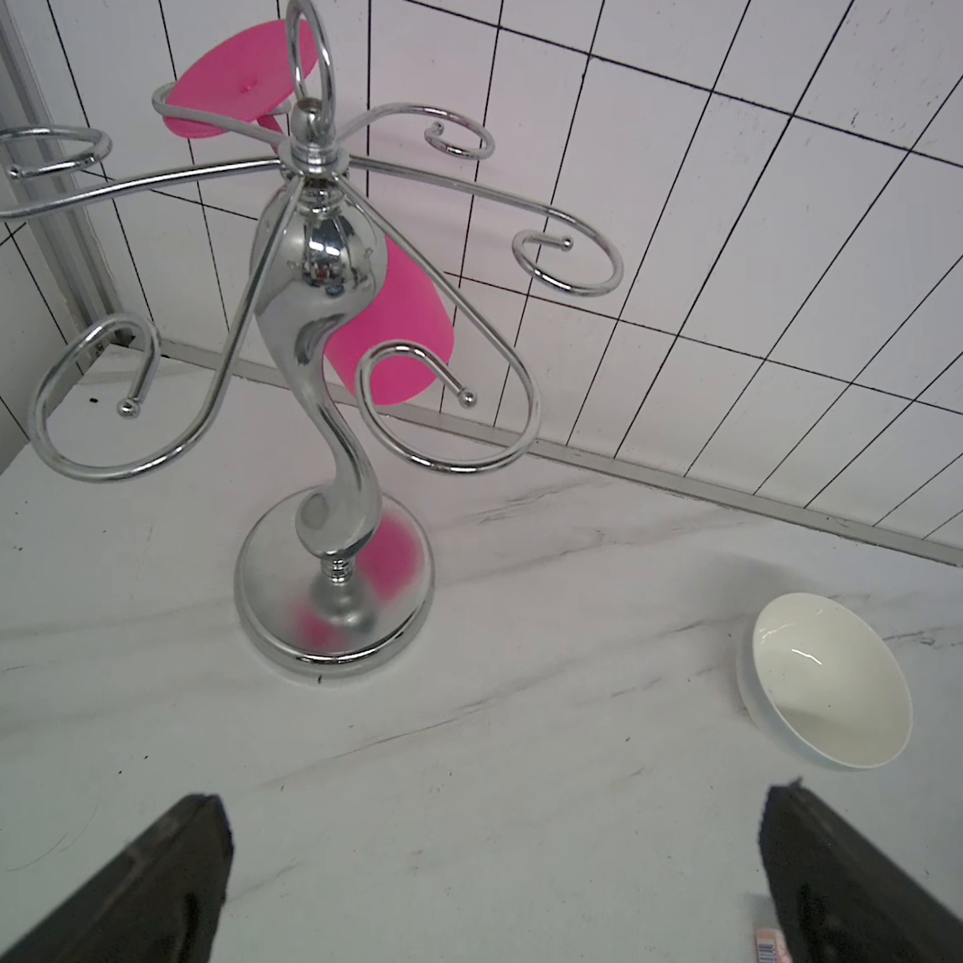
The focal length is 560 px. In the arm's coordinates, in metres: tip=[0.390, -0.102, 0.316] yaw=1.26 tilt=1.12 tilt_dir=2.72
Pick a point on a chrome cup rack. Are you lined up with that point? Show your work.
Chrome cup rack: at (316, 355)
Spot straight below the gripper: (370, 902)
Offset right in the image ≈ -0.057 m
Offset up in the image ≈ 0.185 m
Image right, in the arm's axes = (cos(yaw), sin(yaw)) = (cos(1.26), sin(1.26)) = (0.306, 0.952)
Image up, in the arm's axes = (-sin(yaw), cos(yaw)) = (-0.952, 0.306)
Move = offset right · image right + offset up · image up = -0.057 · (0.306, 0.952) + 0.185 · (-0.952, 0.306) = (-0.194, 0.002) m
New position = tip + move = (0.390, -0.102) + (-0.194, 0.002) = (0.196, -0.100) m
Distance to move = √((-0.194)² + 0.002²) = 0.194 m
Lined up (within 0.02 m)? 0.194 ≥ 0.02, so no
